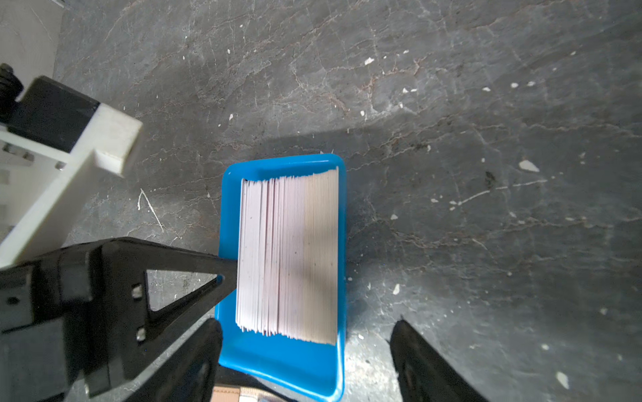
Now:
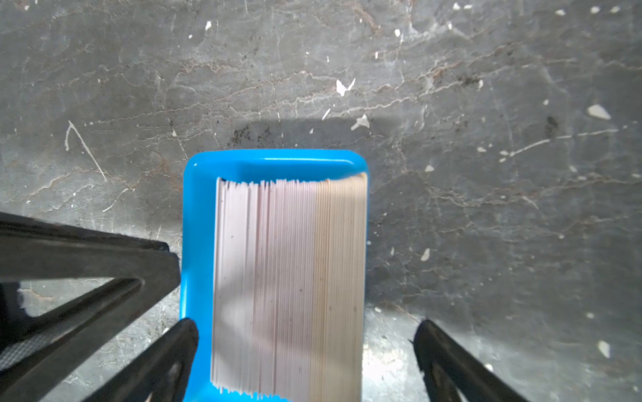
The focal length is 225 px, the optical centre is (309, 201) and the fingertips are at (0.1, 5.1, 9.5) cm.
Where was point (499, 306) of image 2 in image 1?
[461, 336]
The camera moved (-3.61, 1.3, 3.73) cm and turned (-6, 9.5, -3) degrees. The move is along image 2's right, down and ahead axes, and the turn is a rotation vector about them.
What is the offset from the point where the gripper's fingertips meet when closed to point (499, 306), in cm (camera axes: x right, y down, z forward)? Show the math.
Same point in image 1: (461, 336)
Lens distortion: small
Without the rotation = (461, 336) rotated by (6, -9.5, 3) degrees = (400, 302)
Shift in x = 400 - 499 = -99 px
Pixels from centre = 400 - 309 = 91 px
Depth = (focal length × move right - pixels from centre × move ahead) / shift = (225 × (-3.61) - 91 × 3.73) / (-99) = (-812.25 - 339.43) / (-99) = -1151.68 / (-99) = 11.6 cm
Right of the camera ≈ 9.8 cm
Down from the camera ≈ 5.0 cm
Offset = (right, down, depth) - fingertips = (9.8, 5.0, 11.6) - (0.1, 5.1, 9.5) = (9.7, -0.1, 2.1) cm
Is that point where the fingertips would close? no
